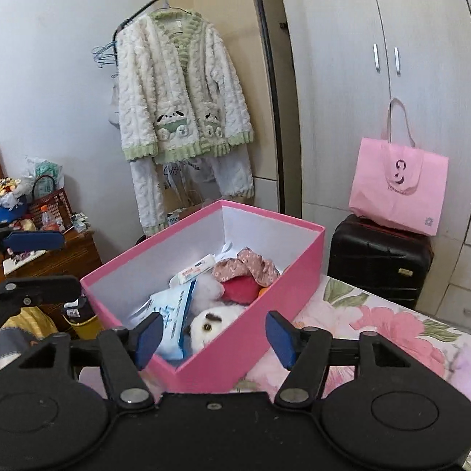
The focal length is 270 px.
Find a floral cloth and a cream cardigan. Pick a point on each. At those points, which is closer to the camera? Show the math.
Floral cloth: at (243, 268), depth ~ 38.6 cm
Cream cardigan: at (180, 105), depth ~ 88.1 cm
Comparison: 38.6 < 88.1
Closer to the camera: floral cloth
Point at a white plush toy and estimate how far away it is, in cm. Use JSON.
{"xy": [215, 320], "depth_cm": 29.6}
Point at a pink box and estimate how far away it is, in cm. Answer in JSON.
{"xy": [286, 290], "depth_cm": 30.7}
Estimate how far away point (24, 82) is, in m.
0.888
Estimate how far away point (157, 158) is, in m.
0.972
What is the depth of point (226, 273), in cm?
39.3
